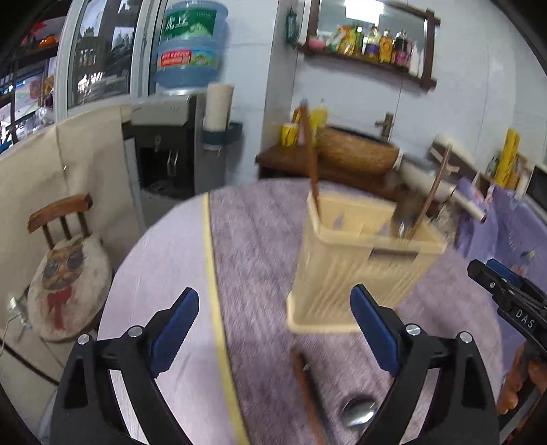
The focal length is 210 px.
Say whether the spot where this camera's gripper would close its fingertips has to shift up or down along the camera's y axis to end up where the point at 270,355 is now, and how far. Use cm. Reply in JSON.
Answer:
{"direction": "down", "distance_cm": 10.8}

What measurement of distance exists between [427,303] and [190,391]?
1.250 ft

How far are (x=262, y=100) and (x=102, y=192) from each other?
2.414ft

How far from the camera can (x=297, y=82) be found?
3.108 feet

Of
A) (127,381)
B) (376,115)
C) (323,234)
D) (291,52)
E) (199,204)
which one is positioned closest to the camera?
(127,381)

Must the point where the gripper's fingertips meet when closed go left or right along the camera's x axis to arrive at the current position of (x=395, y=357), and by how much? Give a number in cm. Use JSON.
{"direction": "right", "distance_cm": 4.5}

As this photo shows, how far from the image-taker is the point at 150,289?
0.828 feet

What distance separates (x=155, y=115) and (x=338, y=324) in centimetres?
79.2

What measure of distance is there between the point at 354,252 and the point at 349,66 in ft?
3.775

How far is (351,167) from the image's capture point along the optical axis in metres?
0.751

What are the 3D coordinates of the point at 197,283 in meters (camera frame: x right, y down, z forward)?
(-0.109, 0.076, 0.276)

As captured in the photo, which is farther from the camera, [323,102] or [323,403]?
[323,102]

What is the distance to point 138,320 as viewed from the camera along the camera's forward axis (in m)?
0.210

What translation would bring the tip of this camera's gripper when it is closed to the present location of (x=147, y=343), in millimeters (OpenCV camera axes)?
(-48, 9, -70)

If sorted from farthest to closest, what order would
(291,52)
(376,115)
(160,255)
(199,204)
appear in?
(376,115), (291,52), (199,204), (160,255)

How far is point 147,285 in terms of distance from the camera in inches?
10.10

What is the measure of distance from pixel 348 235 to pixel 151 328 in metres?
0.139

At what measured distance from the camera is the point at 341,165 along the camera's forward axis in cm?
77.5

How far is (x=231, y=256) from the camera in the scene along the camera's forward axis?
1.084 ft

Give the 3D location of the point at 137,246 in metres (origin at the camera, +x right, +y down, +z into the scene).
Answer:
(-0.242, 0.029, 0.313)

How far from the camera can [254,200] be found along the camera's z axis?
1.586 feet

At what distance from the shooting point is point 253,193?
50.8 cm

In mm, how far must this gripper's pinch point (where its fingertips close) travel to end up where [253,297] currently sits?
156

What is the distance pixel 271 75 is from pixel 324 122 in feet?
1.438

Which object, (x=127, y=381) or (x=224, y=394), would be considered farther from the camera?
(x=224, y=394)

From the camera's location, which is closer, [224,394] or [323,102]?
[224,394]

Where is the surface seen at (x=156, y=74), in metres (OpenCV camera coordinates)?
(-0.442, -0.582, 0.531)
